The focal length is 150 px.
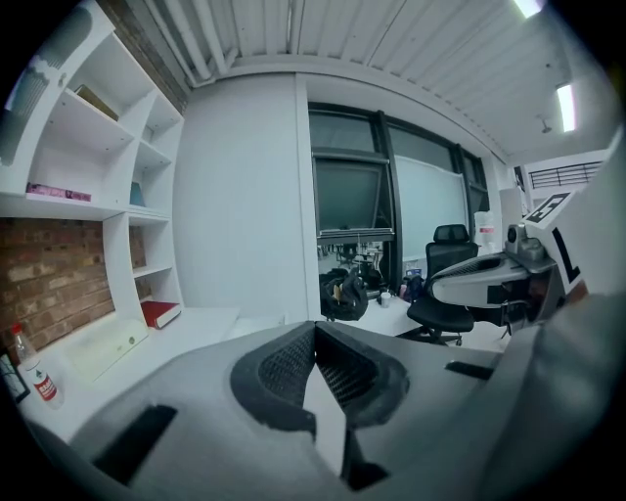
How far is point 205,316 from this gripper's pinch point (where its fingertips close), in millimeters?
766

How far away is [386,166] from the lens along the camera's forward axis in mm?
1433

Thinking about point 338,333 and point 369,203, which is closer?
point 338,333

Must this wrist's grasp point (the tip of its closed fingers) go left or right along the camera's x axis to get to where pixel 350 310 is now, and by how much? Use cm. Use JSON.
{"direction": "right", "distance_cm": 29.8}

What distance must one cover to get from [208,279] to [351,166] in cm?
167.9

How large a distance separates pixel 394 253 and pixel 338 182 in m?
0.983

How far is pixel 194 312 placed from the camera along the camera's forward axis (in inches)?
24.03

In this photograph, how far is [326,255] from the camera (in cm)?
145.7

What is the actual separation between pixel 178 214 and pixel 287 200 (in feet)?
2.802

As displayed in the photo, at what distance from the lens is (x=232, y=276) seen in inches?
38.75

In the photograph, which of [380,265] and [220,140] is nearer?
[220,140]

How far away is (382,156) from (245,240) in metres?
1.642

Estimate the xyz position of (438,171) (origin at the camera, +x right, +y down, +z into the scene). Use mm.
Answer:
(1861, -1161, 1651)

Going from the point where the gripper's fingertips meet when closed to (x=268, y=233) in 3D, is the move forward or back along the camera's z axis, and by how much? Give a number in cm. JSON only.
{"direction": "forward", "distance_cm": 89.6}

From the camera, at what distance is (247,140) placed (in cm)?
92.1

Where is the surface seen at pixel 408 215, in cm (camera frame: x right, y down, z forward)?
(112.7, -40.4, 155.5)

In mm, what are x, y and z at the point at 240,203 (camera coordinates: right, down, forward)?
(-517, -330, 956)

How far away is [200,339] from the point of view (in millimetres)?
423

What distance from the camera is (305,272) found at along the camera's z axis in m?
1.065

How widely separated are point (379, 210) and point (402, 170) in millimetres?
637

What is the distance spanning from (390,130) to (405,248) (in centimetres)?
153.4

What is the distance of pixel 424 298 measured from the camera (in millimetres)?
1200

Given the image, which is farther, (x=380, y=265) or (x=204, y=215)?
(x=380, y=265)

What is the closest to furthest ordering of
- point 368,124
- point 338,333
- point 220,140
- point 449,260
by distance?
point 338,333 < point 220,140 < point 449,260 < point 368,124

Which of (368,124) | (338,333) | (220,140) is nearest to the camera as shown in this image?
(338,333)

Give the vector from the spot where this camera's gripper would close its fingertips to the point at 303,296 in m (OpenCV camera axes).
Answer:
(-0.081, 0.304, 0.973)

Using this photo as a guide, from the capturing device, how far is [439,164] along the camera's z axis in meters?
1.658
